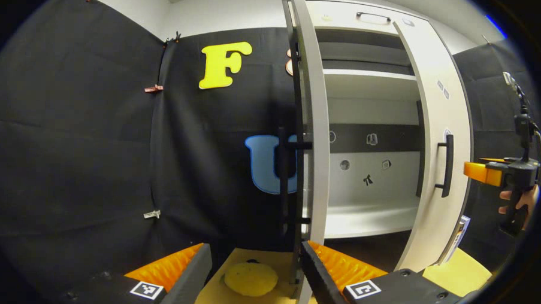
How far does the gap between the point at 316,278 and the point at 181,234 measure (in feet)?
3.25

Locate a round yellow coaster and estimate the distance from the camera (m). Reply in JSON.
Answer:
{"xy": [250, 278], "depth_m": 0.564}

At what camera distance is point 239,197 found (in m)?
0.90

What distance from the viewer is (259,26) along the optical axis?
0.88m

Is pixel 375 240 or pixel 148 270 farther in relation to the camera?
pixel 375 240

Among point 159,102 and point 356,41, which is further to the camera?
point 159,102

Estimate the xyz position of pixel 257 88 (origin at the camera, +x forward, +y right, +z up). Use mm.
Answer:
(884, -60, 353)

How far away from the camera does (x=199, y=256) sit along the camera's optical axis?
0.11m

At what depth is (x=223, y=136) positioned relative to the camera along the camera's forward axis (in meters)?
0.89

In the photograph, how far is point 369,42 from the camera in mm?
445

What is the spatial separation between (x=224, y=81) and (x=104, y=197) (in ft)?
2.68

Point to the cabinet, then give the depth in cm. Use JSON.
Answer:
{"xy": [370, 219], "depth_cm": 49.1}

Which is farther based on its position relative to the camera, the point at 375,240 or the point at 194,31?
the point at 194,31

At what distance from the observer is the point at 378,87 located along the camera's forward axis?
1.667 feet

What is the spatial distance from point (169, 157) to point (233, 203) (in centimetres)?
41.4

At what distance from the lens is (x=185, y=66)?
2.905ft

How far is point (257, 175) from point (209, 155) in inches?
10.00

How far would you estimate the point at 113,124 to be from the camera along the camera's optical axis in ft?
1.90

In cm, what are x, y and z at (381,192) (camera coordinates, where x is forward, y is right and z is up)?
(66.1, 44.7, -18.2)
